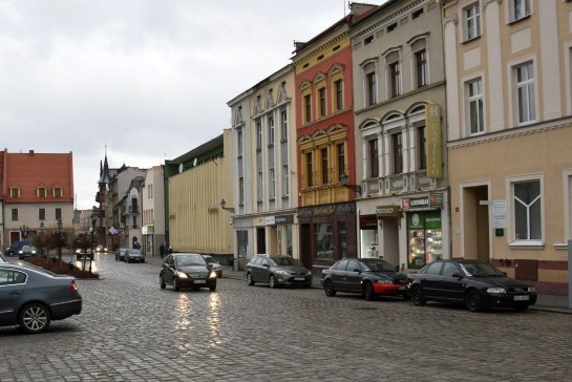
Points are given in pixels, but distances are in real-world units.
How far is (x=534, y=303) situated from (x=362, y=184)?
1601 centimetres

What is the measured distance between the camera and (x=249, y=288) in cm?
3216

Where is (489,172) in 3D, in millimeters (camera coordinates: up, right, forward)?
(654, 7429, 26361)

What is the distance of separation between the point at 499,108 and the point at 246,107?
2778 cm

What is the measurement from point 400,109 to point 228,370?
77.1ft

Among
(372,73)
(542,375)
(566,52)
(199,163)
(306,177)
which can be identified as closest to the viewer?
(542,375)

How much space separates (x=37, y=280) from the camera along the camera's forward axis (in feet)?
51.2

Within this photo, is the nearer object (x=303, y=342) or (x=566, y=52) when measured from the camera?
(x=303, y=342)

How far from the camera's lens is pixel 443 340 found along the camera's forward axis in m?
13.2

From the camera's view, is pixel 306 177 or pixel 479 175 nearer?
pixel 479 175

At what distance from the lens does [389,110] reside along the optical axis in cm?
3273

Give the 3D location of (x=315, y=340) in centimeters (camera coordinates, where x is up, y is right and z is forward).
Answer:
(-282, 55, 1323)

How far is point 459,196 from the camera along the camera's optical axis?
27.9 meters

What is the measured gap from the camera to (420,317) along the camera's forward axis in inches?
711

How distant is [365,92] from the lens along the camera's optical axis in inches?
1393

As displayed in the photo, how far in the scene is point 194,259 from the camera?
30.9 metres

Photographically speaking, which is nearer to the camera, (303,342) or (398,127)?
(303,342)

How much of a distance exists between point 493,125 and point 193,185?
43939mm

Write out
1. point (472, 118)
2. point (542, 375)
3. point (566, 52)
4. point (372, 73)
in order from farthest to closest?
point (372, 73), point (472, 118), point (566, 52), point (542, 375)

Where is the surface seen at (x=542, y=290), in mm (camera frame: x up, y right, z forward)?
(-3319, 8527, 23894)

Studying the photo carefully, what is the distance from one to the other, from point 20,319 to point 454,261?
489 inches

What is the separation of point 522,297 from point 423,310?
2.79m

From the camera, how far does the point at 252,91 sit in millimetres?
49999
